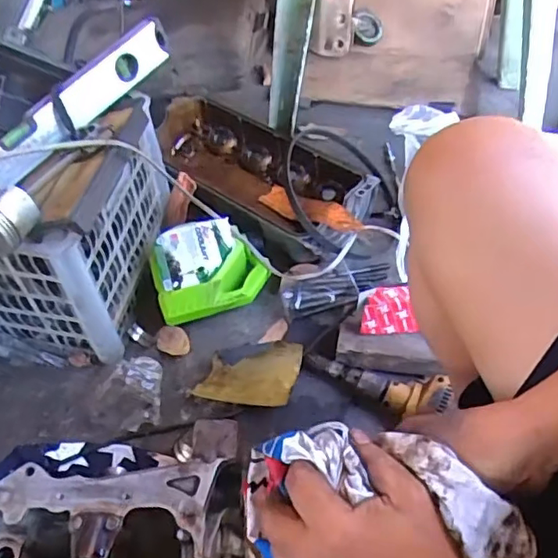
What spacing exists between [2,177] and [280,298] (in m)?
0.439

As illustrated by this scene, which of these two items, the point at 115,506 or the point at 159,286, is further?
the point at 159,286

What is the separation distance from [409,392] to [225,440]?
318 mm

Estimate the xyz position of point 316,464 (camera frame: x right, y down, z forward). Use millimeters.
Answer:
(23, 114, 359)

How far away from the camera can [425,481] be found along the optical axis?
348 millimetres

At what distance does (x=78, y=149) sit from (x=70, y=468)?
41.3cm

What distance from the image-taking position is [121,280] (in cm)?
85.0

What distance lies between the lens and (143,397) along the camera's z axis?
0.811 m

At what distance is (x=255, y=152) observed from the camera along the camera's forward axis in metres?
1.087

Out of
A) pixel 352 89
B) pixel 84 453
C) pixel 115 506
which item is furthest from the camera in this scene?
pixel 352 89

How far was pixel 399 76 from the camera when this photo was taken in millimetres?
1236

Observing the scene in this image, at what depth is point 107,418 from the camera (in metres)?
0.813

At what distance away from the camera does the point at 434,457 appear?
1.155 ft

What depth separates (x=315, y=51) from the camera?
1.359 meters

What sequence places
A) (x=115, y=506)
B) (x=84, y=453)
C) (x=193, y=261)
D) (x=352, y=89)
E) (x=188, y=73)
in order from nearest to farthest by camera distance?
(x=115, y=506) → (x=84, y=453) → (x=193, y=261) → (x=188, y=73) → (x=352, y=89)

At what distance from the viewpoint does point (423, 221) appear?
16.38 inches

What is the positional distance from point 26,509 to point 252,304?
482 mm

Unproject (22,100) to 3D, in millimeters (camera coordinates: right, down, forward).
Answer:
(-363, -252, 826)

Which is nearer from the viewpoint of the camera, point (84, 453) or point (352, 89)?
point (84, 453)

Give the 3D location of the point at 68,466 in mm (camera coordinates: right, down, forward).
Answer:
(-278, 247, 772)

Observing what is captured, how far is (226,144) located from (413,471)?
33.56 inches

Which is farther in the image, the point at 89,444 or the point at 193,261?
the point at 193,261

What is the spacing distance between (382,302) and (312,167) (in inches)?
12.40
